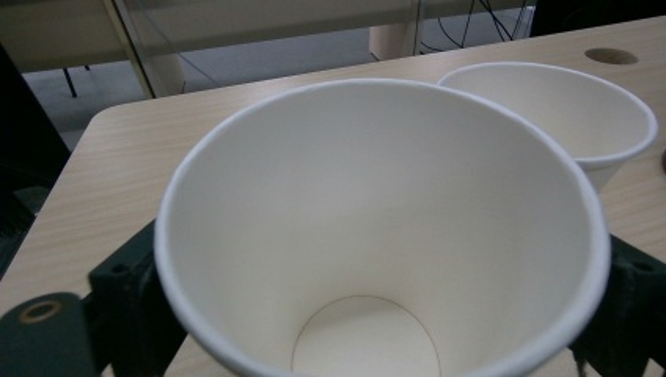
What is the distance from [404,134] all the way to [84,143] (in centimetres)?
30.5

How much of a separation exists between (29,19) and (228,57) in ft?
3.417

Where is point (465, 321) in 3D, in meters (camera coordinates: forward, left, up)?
(0.099, -0.039, -0.039)

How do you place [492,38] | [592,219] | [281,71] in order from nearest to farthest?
[592,219] → [492,38] → [281,71]

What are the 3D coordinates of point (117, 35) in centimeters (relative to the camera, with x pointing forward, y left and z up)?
(130.3, 83.4, 59.2)

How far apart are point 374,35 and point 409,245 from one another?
2.133 metres

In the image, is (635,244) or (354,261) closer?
(354,261)

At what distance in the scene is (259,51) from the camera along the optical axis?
7.247 feet

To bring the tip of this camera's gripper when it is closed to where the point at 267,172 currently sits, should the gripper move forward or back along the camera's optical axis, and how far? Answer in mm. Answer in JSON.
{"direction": "back", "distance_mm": 19}

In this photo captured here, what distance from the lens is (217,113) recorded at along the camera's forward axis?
319mm

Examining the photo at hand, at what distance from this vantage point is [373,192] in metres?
0.113

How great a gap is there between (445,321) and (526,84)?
0.374ft

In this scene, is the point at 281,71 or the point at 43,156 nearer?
the point at 43,156

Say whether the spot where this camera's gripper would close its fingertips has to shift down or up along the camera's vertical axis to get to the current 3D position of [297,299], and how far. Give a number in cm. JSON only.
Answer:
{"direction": "down", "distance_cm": 3.6}

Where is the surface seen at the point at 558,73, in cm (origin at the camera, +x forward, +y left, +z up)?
(14.7, -9.8, 5.0)

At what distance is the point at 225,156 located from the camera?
0.083 metres

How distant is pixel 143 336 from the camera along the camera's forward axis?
0.065 metres

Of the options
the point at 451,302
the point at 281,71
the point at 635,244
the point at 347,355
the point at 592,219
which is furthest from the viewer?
the point at 281,71

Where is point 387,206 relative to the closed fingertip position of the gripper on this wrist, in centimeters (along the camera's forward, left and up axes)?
(0.3, -0.9, 0.1)

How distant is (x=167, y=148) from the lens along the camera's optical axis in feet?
0.913

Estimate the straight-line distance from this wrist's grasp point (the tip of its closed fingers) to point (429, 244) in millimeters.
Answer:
25

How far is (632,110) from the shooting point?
0.124m

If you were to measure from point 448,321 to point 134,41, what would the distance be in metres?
1.568

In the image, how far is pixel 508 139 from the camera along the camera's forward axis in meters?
0.082

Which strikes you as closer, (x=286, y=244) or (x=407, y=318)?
(x=286, y=244)

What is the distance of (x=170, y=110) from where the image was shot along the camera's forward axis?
1.079 feet
